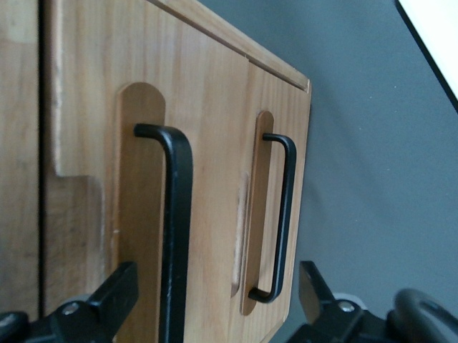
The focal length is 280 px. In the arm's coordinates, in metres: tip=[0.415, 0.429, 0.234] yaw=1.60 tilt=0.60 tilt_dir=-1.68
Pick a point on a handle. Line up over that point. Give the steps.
Handle: pixel (265, 296)
Going straight down, the gripper lands at: (215, 266)
Error right in the picture ≈ -0.033 m, ignoring height (the point only appears right of the landing spot because of the viewpoint)
Error up in the picture ≈ -0.081 m
Picture right, in the arm's axes = (cos(yaw), sin(yaw)) = (cos(1.60), sin(1.60)) = (-0.029, 1.000)
Picture up, in the arm's axes = (-sin(yaw), cos(yaw)) = (-1.000, -0.029)
Move = error right × picture right + error up × picture up = -0.033 × (-0.029, 1.000) + (-0.081) × (-1.000, -0.029) = (0.082, -0.031) m
Goal = tip + move = (0.415, 0.429) + (0.082, -0.031) = (0.497, 0.398) m
Length of the move = √(0.082² + (-0.031)²) = 0.088 m
Lined up before moving (within 0.02 m)? 0.088 ≥ 0.02, so no
